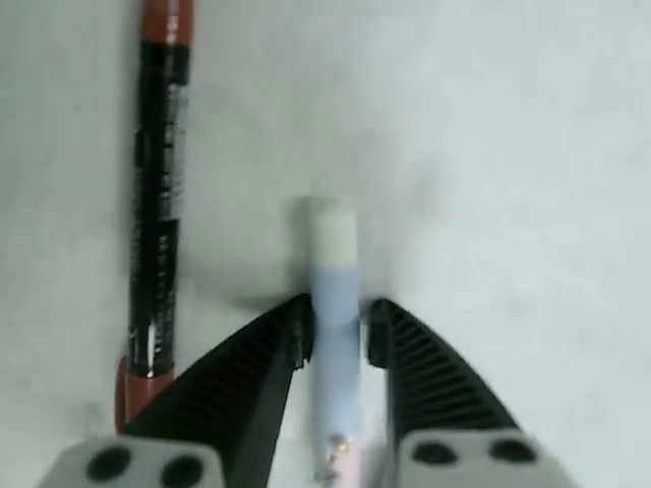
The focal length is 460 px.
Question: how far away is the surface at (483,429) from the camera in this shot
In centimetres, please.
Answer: Around 8.0 cm.

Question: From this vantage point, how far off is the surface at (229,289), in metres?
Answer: Roughly 0.117 m from the viewpoint.

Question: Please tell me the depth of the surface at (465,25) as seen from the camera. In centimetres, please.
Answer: I'd say 9.9 cm.

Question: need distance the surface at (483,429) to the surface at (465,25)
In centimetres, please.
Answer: 8.1 cm

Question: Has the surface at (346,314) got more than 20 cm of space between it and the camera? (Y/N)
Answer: N.

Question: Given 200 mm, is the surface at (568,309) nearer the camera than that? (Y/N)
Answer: Y.

